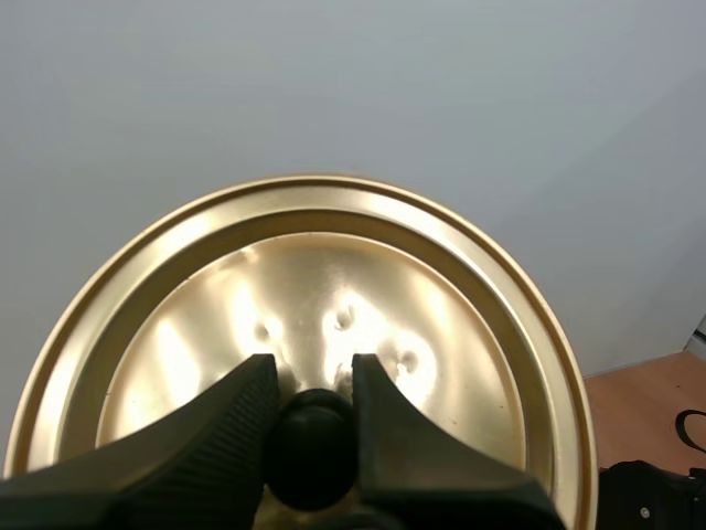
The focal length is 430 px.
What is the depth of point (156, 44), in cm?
24.8
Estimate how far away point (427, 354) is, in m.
0.142
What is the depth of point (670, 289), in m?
0.600
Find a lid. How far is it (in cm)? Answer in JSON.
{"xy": [312, 271], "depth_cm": 14.7}
